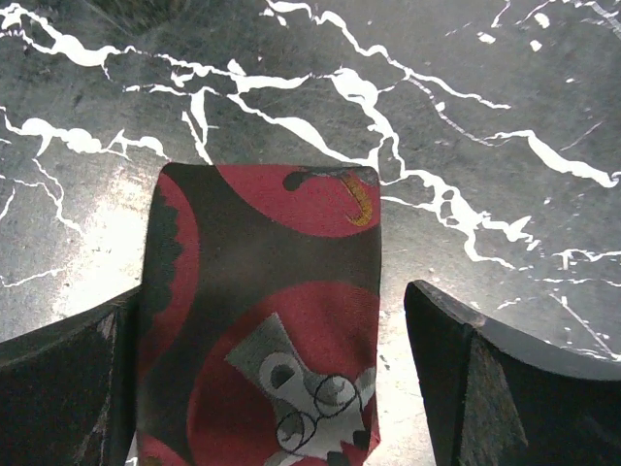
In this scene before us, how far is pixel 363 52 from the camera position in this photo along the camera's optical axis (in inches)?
6.93

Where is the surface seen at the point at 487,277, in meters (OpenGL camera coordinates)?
(0.079, -0.020, -0.187)

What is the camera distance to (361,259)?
0.393 ft

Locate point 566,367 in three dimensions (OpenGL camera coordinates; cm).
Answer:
(4.1, -2.2, -6.7)

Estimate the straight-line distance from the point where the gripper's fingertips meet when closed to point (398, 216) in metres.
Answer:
0.062

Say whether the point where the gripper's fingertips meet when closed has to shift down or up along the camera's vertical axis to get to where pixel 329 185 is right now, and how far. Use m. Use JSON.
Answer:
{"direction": "up", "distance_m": 0.033}

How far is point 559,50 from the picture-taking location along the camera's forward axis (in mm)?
190

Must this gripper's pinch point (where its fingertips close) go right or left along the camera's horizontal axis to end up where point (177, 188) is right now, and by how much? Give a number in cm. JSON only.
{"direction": "left", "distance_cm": 2.9}

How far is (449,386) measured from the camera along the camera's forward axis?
10.5cm

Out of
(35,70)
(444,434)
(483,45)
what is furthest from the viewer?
(483,45)

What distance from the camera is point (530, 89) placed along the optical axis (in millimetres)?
188

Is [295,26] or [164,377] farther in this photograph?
[295,26]

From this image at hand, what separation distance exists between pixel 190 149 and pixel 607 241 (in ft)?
0.631

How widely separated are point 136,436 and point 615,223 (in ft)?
0.709

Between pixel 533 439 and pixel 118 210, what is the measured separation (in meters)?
0.153

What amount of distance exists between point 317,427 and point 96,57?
6.08 inches

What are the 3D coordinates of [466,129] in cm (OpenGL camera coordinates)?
(6.8, 4.5, -18.4)

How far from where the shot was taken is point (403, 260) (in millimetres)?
181

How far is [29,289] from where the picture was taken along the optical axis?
159 millimetres

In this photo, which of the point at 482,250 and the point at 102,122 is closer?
the point at 102,122

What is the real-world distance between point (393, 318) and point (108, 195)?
12.7 cm

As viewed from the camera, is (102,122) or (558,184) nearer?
(102,122)

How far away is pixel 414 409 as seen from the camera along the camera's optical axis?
0.184 meters

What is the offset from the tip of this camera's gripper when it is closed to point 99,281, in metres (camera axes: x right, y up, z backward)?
(-0.073, 0.000, -0.014)

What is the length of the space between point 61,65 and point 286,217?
0.113m

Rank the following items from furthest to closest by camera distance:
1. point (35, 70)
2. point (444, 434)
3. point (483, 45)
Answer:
point (483, 45) > point (35, 70) > point (444, 434)

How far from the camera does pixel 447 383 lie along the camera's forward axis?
10.6 cm
